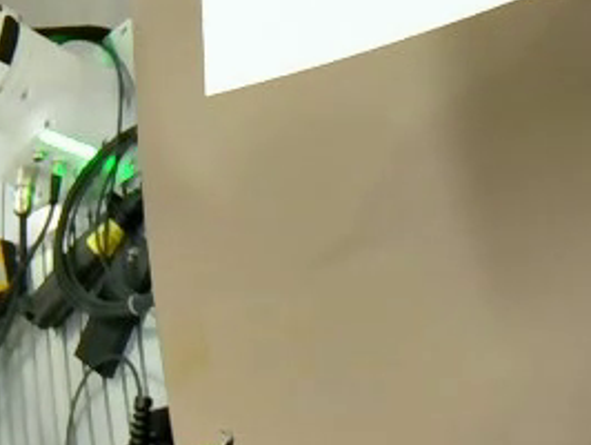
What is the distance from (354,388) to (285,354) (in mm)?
60

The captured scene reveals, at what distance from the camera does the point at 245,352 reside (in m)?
0.545

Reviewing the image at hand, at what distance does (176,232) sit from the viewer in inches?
24.59

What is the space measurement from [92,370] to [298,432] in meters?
0.415

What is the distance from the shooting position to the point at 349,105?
55.8 cm

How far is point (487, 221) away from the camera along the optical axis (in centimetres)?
46.4

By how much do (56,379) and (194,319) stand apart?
1.231ft

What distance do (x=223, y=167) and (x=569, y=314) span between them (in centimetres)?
30.1

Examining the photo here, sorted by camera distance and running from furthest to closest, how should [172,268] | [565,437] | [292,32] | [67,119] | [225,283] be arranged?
[67,119] > [172,268] > [225,283] > [565,437] > [292,32]

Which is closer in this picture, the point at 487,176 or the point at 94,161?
the point at 487,176

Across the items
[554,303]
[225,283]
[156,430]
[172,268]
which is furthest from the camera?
[156,430]

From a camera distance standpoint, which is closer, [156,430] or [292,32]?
[292,32]

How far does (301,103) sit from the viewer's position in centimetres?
58.8

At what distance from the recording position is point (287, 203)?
0.564m

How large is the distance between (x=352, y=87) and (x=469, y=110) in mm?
100

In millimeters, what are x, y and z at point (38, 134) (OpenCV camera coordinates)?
(-297, -98, 890)

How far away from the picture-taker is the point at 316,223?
542 millimetres

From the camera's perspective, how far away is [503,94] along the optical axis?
19.07 inches

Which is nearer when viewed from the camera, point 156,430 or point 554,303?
point 554,303

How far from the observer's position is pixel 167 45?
716 millimetres

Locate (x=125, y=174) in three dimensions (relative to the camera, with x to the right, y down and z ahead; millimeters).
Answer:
(-202, -55, 934)

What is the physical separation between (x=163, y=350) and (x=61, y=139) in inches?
15.64

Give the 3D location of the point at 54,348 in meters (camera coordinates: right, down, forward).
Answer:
(-0.283, 0.143, 0.901)
